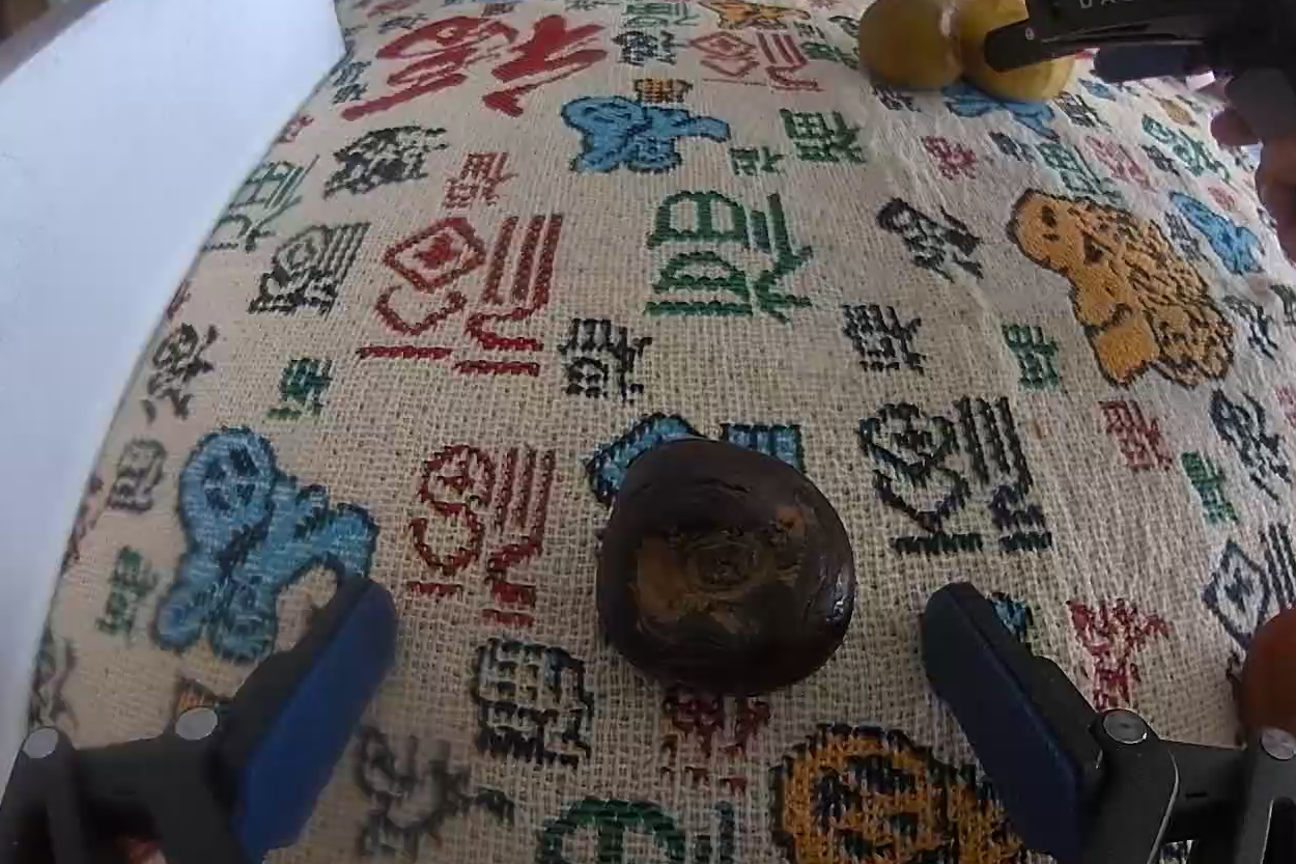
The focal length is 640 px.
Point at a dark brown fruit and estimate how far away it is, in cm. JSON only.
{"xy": [725, 567], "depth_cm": 8.9}
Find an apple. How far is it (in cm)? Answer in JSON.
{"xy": [1034, 83], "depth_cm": 21.9}
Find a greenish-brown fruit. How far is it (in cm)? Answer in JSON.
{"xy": [909, 39], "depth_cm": 21.1}
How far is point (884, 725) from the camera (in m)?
0.10
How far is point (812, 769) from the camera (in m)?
0.09
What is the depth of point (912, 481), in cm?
12.5
